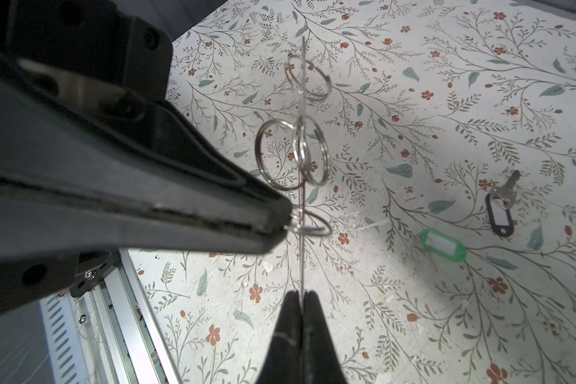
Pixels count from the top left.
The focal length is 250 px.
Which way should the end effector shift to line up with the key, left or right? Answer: Pretty sure it's right.
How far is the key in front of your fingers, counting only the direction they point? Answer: Roughly 18.5 centimeters.
